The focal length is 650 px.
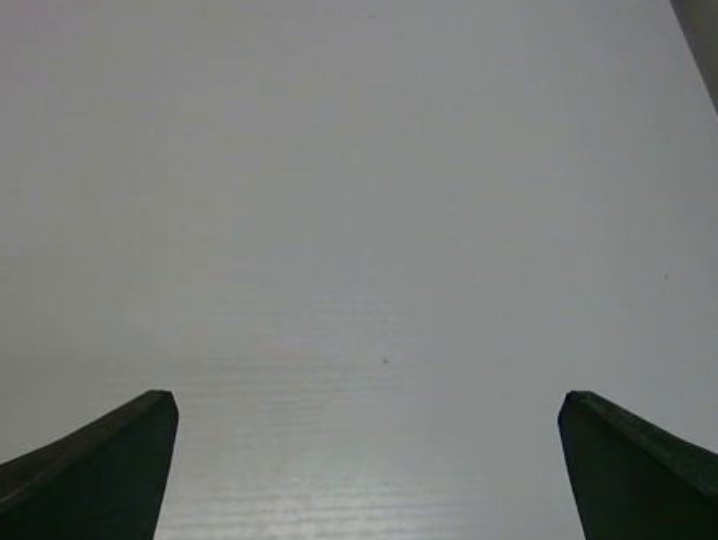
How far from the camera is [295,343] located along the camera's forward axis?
11.65 inches

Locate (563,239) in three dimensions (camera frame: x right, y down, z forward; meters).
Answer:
(0.121, -0.018, 0.385)

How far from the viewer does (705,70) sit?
604mm

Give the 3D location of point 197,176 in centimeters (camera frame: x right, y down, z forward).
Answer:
(-7.8, -4.5, 32.1)

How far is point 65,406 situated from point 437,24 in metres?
0.33

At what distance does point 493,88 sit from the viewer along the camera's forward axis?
1.402ft

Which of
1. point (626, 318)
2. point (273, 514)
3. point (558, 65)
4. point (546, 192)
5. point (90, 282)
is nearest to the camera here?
point (273, 514)

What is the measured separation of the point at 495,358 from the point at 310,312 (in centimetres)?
9.9

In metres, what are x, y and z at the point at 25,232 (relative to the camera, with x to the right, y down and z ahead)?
(-0.141, -0.015, 0.279)

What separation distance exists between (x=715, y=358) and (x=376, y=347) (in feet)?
0.72

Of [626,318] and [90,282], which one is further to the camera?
[626,318]

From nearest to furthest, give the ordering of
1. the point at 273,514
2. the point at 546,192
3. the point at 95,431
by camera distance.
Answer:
the point at 95,431, the point at 273,514, the point at 546,192

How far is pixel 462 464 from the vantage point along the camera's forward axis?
0.29m

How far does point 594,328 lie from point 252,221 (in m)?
0.20

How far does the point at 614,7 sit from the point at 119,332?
0.46 metres

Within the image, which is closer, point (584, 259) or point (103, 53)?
point (103, 53)

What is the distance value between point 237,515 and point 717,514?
8.20 inches

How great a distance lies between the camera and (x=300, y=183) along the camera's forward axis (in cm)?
33.9

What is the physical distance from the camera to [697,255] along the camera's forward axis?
1.379 ft

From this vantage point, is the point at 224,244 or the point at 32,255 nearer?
the point at 32,255

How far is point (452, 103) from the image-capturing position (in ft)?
1.34

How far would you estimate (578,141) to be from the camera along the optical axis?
0.43 metres

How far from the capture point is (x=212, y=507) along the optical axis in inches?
9.89
